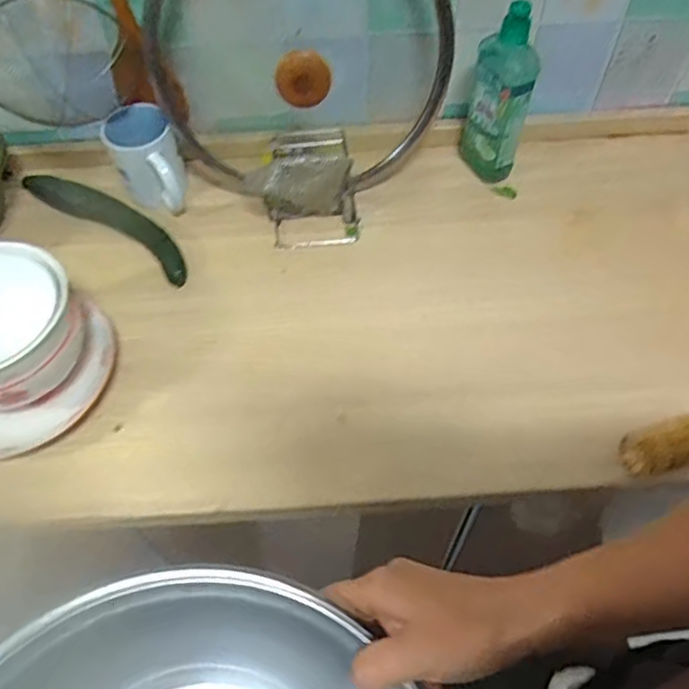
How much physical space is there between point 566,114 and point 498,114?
0.547ft

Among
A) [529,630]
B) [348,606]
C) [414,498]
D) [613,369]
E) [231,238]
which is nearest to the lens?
[529,630]

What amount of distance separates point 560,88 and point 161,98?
19.96 inches

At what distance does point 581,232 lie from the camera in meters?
0.739

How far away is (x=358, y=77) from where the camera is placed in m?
0.737

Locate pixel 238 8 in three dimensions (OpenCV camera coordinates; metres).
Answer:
(-0.118, -0.373, 0.676)

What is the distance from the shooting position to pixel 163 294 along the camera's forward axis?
2.278 feet

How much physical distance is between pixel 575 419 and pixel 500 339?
11.2 cm

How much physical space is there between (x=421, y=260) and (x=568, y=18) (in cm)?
32.0

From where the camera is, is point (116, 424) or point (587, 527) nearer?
point (116, 424)

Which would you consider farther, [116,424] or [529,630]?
[116,424]

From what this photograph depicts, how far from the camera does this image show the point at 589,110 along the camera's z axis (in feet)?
2.696

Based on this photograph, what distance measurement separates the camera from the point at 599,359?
0.647 m

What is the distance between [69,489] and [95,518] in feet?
0.132

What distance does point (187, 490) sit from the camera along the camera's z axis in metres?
0.584

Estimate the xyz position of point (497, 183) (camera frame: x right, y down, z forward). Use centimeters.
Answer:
(19.1, -20.1, 76.8)

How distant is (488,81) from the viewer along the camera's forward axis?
0.679 m

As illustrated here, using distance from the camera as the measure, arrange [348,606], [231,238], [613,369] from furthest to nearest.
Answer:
1. [231,238]
2. [613,369]
3. [348,606]

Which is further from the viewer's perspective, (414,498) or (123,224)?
(123,224)

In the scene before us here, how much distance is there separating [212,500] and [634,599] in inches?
15.09

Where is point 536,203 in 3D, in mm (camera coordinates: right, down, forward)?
(237, -174, 756)

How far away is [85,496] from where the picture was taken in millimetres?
583

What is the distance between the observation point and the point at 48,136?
0.781 metres
